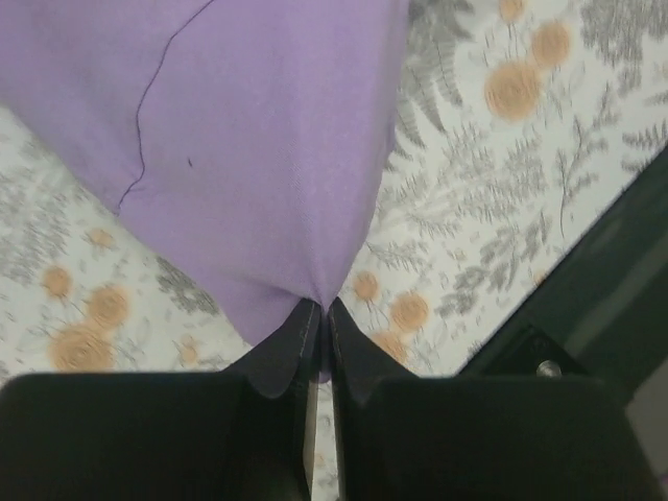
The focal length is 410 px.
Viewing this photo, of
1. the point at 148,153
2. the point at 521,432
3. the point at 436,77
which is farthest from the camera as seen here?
the point at 436,77

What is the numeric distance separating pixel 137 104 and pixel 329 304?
207 millimetres

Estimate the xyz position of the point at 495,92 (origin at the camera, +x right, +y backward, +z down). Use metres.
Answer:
(0.120, -0.287, -0.115)

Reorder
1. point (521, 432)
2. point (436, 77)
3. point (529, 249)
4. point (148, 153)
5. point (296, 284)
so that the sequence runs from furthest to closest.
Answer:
point (529, 249) → point (436, 77) → point (148, 153) → point (296, 284) → point (521, 432)

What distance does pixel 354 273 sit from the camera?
0.984 feet

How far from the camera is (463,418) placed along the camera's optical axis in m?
0.03

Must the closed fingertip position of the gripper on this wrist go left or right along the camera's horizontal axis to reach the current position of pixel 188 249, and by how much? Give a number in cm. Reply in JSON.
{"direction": "left", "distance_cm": 8.5}

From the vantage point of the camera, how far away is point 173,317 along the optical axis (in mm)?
297

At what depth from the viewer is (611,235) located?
30.7cm

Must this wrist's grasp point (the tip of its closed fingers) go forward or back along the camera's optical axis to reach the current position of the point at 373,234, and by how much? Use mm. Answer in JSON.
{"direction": "forward", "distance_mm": 147}

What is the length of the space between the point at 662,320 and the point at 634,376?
4.9cm

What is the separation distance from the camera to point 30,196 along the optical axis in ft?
0.92

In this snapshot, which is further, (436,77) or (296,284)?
(436,77)

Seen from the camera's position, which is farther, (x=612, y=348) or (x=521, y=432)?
(x=612, y=348)

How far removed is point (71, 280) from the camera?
0.29 meters

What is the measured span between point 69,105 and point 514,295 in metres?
0.34

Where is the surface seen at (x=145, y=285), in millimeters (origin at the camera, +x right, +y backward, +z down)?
(-129, -293, 22)

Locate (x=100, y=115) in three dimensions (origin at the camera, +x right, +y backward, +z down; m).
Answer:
(-0.147, -0.264, -0.091)

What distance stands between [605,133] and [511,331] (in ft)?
0.53

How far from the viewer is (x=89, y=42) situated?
9.98 inches

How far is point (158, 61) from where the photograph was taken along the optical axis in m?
0.25

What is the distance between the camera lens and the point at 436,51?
0.923 ft

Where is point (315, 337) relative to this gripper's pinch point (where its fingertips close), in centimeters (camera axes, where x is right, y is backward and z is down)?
(-0.1, 4.9, 0.2)

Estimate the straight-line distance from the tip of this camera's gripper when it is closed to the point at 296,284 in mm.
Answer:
22

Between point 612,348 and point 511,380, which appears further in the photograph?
point 612,348

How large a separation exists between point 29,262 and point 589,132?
0.41 m

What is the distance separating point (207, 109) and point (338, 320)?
0.18m
